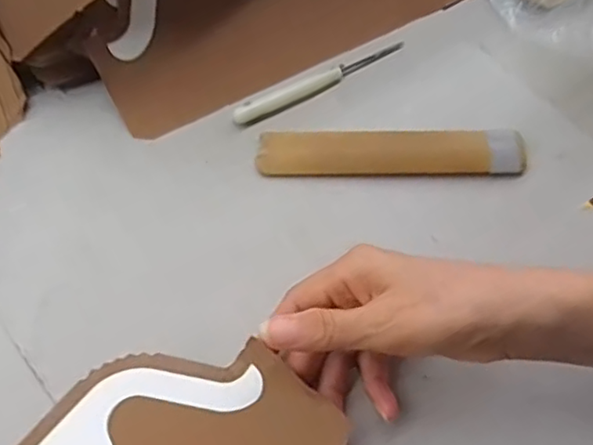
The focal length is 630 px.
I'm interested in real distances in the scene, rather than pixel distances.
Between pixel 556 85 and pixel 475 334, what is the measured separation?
231 mm

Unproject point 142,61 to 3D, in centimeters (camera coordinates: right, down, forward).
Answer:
(-10.0, -10.5, 40.6)

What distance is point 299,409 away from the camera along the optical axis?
335 millimetres

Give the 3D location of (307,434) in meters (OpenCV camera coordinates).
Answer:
(0.006, 0.113, 0.332)

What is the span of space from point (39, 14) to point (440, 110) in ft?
0.874

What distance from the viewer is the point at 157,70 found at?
41.1cm

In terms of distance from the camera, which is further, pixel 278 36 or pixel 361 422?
pixel 278 36

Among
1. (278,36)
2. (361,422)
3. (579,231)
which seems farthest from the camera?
(278,36)

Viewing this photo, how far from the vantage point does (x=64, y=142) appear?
408 mm

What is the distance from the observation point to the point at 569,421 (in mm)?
349

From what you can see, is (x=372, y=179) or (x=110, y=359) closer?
(x=110, y=359)

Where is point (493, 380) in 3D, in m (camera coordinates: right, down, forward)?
(0.112, 0.090, 0.356)

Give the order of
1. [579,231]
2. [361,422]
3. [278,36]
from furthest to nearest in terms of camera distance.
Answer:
1. [278,36]
2. [579,231]
3. [361,422]

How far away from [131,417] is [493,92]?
0.318m

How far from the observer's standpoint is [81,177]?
1.317ft

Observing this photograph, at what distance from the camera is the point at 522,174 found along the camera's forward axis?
1.335 feet

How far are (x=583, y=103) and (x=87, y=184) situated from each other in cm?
34.1

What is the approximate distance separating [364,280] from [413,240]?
96 millimetres

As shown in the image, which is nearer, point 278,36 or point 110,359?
point 110,359

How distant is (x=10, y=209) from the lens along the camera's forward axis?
0.388 m

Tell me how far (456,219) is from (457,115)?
0.261 feet

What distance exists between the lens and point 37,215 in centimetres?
38.8

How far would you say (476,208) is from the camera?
400 mm
